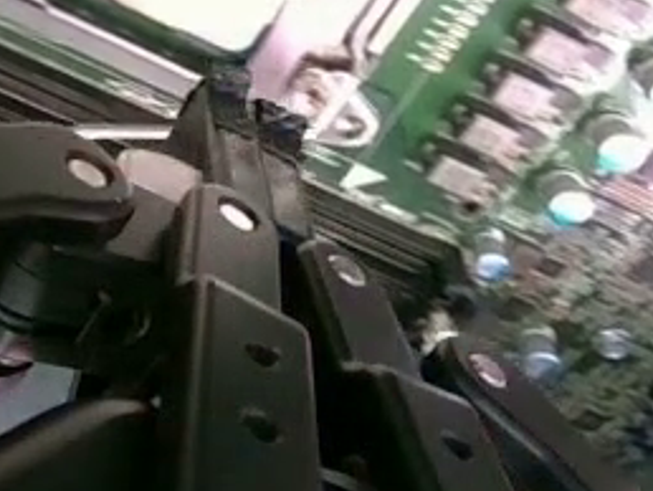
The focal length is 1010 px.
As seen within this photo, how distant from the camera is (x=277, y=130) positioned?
6.10 inches

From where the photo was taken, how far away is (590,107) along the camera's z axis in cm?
20.3

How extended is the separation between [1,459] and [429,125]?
142mm

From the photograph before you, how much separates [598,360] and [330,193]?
0.260 feet

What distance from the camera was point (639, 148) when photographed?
20.0cm

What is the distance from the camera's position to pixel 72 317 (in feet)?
0.349

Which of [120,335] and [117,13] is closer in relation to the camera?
[120,335]

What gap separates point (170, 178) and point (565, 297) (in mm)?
128

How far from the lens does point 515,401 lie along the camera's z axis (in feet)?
0.395

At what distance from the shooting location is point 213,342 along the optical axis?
8.9 cm

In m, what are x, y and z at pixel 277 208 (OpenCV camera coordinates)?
(-0.007, -0.005, 0.134)

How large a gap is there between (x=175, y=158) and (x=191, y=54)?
4.3 centimetres

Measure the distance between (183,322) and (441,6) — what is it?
4.44 inches

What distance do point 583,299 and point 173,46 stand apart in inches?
4.30

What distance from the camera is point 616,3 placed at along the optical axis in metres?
0.182

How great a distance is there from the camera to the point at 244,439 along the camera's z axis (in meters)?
0.080

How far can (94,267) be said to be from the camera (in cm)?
10.5

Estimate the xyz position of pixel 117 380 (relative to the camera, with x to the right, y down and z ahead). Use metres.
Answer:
(-0.021, 0.014, 0.100)

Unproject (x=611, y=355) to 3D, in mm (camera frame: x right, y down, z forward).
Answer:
(63, 25, 244)
